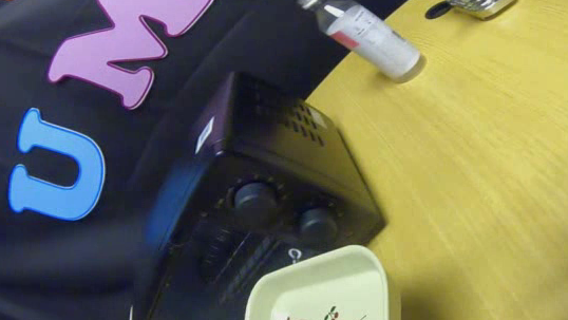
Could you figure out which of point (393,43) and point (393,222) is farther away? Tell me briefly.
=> Point (393,43), by depth.
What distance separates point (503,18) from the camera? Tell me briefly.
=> Looks like 0.365m.
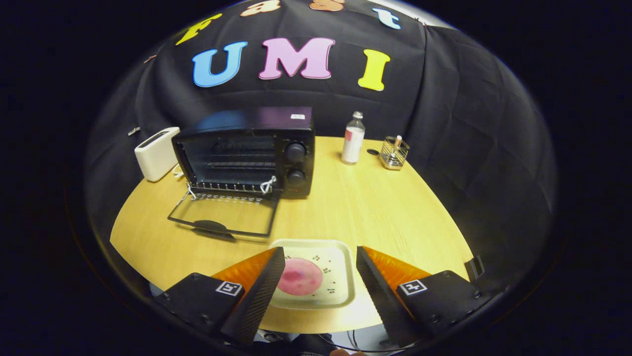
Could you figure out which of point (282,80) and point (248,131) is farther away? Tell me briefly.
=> Point (282,80), by depth.
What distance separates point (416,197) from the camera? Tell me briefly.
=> Looks like 0.425m.
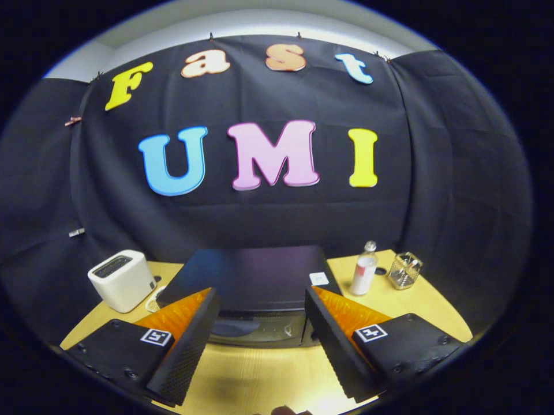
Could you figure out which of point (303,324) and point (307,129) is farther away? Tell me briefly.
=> Point (307,129), by depth.
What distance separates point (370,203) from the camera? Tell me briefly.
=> Looks like 0.853m.
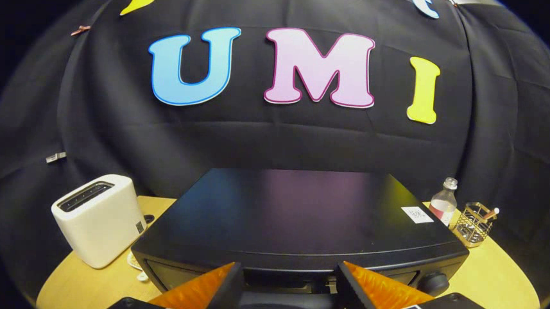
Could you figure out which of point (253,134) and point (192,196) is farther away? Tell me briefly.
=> Point (253,134), by depth.
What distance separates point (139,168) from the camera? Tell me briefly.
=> Looks like 0.661m.
